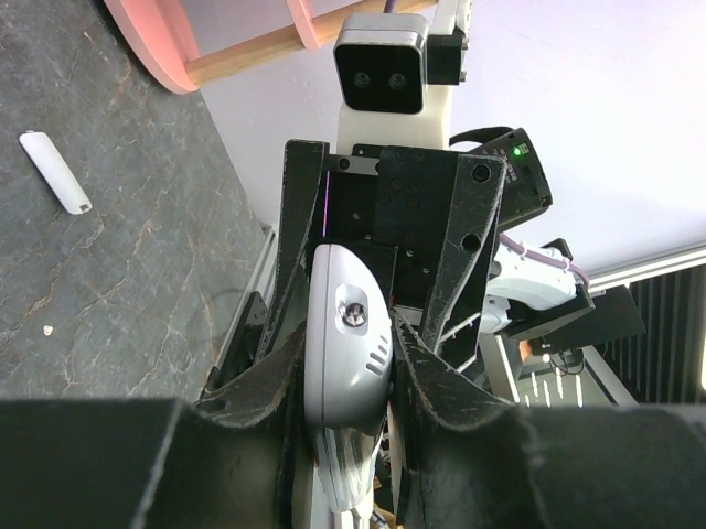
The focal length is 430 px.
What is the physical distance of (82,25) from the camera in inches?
15.37

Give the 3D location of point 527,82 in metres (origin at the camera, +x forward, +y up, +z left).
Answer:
(0.676, 0.289, -0.264)

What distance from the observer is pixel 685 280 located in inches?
109.02

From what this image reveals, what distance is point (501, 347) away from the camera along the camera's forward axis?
3.380 feet

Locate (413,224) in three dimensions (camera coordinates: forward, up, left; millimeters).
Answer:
(217, 21, -27)

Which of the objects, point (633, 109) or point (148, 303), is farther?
point (633, 109)

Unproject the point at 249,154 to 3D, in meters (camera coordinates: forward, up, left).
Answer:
(0.711, 0.182, 0.181)

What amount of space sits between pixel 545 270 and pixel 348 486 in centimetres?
40.2

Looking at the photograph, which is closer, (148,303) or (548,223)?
(148,303)

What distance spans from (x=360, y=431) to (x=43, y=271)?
0.899 ft

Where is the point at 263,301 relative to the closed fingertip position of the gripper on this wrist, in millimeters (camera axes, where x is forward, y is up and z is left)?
(474, -32, 137)

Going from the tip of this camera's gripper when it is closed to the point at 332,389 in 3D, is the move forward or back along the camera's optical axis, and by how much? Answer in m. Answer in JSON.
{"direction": "back", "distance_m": 0.058}

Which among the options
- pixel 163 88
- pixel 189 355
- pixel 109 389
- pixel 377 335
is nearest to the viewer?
pixel 377 335

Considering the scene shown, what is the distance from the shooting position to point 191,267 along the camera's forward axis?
0.466 metres

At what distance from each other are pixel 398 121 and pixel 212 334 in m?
0.343

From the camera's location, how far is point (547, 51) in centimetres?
65.4

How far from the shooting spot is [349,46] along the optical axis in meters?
0.196

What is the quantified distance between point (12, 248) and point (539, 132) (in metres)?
0.714

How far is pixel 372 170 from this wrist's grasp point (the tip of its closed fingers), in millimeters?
100

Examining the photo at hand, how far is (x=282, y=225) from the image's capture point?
0.676 ft

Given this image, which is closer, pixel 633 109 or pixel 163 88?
pixel 163 88

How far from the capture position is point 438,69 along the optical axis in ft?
0.685

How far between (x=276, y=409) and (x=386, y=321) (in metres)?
0.039

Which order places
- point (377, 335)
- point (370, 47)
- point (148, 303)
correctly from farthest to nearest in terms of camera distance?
point (148, 303) > point (370, 47) > point (377, 335)

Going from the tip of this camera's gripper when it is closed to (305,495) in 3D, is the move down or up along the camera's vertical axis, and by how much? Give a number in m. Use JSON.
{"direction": "down", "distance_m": 0.033}

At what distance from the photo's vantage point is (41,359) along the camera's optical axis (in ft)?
0.845
